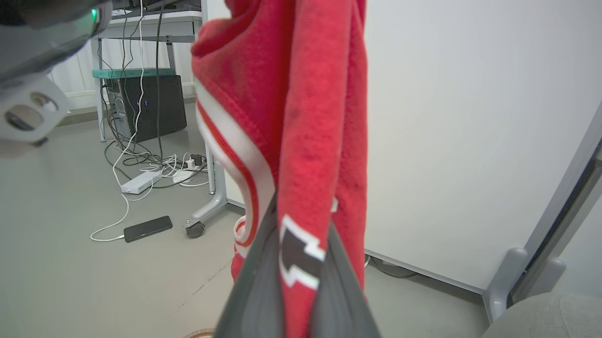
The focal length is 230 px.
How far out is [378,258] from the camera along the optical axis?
0.74m

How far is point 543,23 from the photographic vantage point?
392 millimetres

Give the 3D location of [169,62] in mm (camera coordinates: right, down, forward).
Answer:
(-1216, -1004, 2144)

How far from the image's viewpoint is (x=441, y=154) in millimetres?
553

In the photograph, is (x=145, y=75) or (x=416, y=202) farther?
(x=145, y=75)

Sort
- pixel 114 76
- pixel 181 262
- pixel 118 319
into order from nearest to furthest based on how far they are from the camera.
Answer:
1. pixel 118 319
2. pixel 181 262
3. pixel 114 76

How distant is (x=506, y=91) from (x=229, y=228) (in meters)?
0.93

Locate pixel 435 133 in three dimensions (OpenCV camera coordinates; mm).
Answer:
(327, -83, 543)

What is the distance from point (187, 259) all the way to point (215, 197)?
0.27 metres

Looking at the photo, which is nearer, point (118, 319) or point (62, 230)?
point (118, 319)

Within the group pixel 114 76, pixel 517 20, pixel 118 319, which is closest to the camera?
pixel 517 20

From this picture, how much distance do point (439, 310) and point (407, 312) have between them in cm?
9.9

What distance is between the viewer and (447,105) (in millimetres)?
511

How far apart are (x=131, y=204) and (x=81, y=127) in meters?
1.66

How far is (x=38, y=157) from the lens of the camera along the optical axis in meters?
1.44

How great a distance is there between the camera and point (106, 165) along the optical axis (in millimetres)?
1362

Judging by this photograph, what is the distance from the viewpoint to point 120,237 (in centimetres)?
84.2

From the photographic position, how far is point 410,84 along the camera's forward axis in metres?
0.53

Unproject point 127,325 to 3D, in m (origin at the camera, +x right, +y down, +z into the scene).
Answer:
(-0.434, 0.400, 0.564)

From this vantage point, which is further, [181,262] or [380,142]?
[181,262]

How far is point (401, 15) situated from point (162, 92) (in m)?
1.91

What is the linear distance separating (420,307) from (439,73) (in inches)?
25.03

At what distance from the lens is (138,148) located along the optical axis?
5.318 feet
